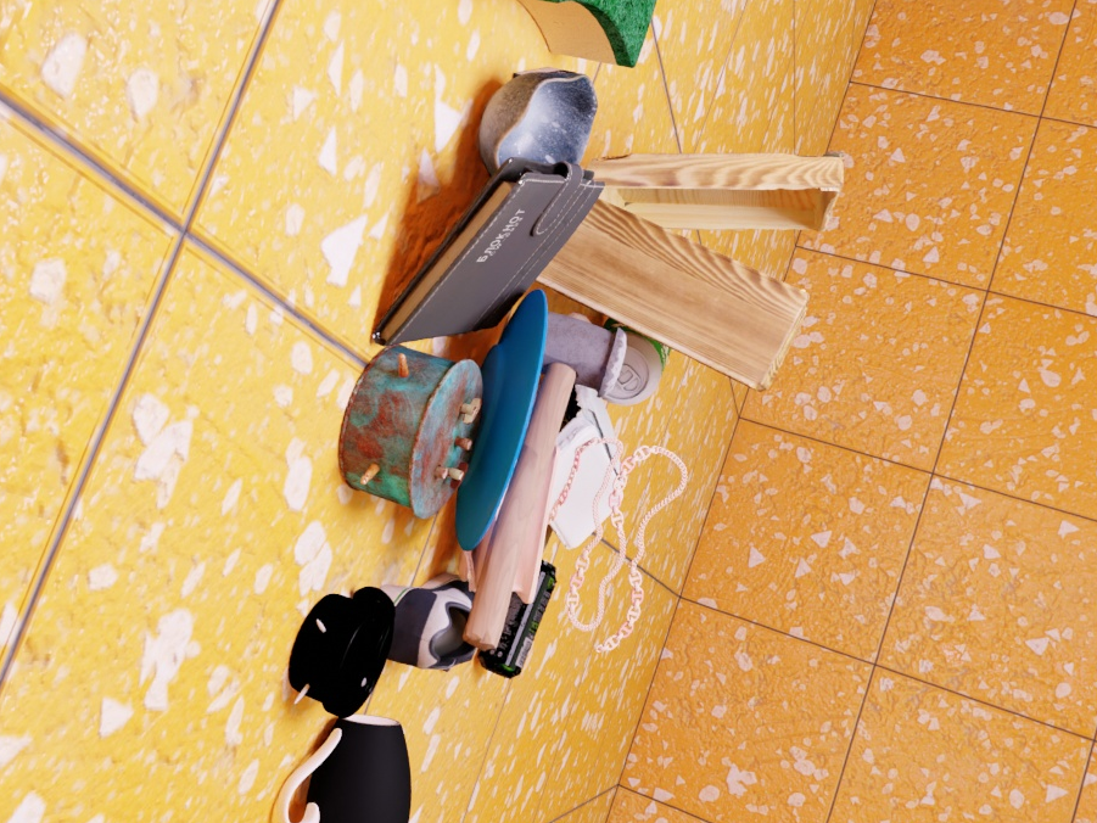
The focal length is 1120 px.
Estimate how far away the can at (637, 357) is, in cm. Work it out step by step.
Edges: (616, 321), (616, 404)
Physical size ≈ 9.7 cm
Size in the image = 404 − 321 = 83 px
Depth = focal length × physical size ÷ size in the image = 1120 × 9.7 ÷ 83 = 130.9 cm
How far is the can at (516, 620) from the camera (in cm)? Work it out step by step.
Edges: (555, 568), (491, 672)
Physical size ≈ 14.0 cm
Size in the image = √((555 − 491)² + (672 − 568)²) = 122 px
Depth = focal length × physical size ÷ size in the image = 1120 × 14.0 ÷ 122 = 128.5 cm
